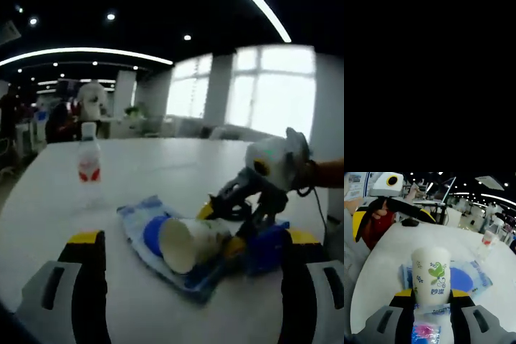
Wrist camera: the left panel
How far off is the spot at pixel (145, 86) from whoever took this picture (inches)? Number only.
206.0

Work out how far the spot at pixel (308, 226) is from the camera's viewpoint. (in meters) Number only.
0.259

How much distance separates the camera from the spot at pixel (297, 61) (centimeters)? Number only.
128.4

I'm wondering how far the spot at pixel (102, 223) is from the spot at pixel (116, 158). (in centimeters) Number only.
39.8

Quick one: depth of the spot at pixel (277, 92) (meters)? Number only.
1.786

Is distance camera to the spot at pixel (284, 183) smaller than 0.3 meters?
Yep.

